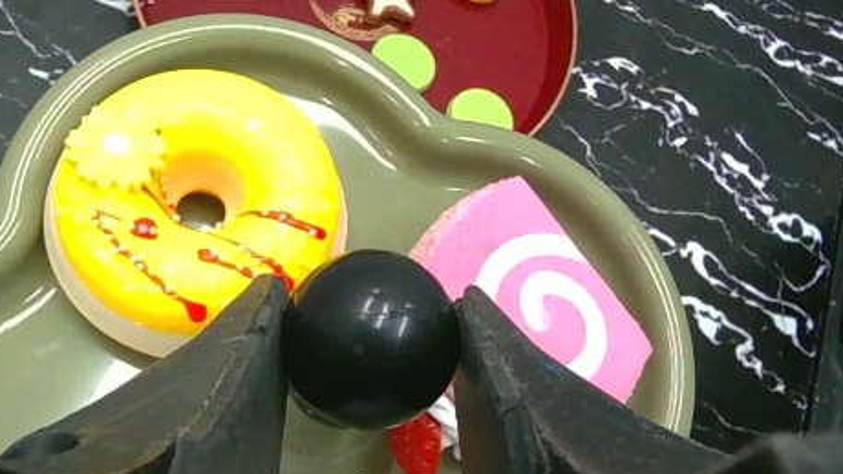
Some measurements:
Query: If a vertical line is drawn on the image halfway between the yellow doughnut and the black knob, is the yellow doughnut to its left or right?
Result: left
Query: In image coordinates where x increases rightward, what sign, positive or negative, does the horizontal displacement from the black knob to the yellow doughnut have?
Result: negative
